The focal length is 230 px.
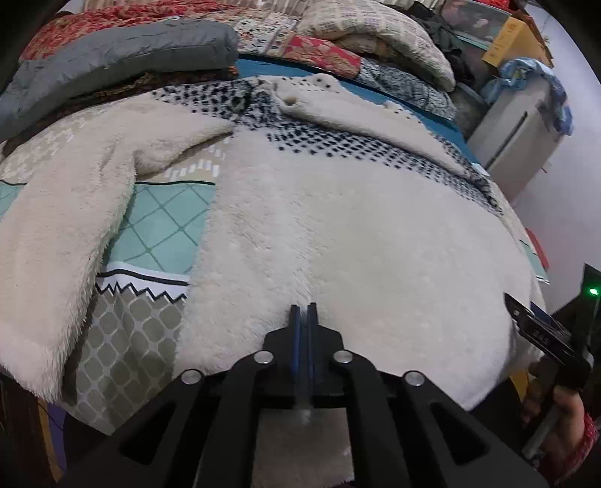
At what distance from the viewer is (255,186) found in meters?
0.16

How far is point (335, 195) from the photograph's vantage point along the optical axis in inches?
7.12

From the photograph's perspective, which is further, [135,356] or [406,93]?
[406,93]

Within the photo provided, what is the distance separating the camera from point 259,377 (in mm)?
68

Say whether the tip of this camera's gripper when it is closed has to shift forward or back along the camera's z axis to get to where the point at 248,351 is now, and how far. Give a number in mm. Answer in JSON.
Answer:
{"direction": "back", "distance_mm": 33}

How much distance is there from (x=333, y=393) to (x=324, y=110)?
277 mm

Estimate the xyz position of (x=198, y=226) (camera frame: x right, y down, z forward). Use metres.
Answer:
(-0.068, -0.017, 0.143)

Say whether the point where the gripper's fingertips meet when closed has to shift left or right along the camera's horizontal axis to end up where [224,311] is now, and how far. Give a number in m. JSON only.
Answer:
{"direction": "left", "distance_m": 0.037}

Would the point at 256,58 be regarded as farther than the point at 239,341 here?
Yes

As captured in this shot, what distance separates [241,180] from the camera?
0.16 meters

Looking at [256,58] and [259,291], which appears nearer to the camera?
[259,291]

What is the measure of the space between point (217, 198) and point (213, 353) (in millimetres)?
97

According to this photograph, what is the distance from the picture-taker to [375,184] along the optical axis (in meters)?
0.20

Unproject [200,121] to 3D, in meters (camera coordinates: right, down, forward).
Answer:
(-0.105, -0.137, 0.197)

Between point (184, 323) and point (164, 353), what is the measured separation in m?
0.02

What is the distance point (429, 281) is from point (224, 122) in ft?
0.79

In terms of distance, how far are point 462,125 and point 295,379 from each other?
1167 mm

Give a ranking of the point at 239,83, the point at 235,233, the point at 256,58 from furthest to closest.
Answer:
the point at 256,58 > the point at 239,83 > the point at 235,233

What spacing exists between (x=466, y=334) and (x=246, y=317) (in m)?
0.16

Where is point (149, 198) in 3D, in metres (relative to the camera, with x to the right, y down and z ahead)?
(-0.113, -0.041, 0.143)

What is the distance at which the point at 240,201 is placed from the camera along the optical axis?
146 mm

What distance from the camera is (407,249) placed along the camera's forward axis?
170 mm

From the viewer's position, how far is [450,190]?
0.861 ft

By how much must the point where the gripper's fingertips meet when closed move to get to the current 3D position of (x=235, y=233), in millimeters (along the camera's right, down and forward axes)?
(-38, -46, 2)

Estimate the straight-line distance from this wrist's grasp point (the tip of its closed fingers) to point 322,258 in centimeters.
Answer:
3.6

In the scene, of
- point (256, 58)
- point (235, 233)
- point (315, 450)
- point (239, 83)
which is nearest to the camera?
point (315, 450)

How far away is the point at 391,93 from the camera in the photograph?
61.5 centimetres
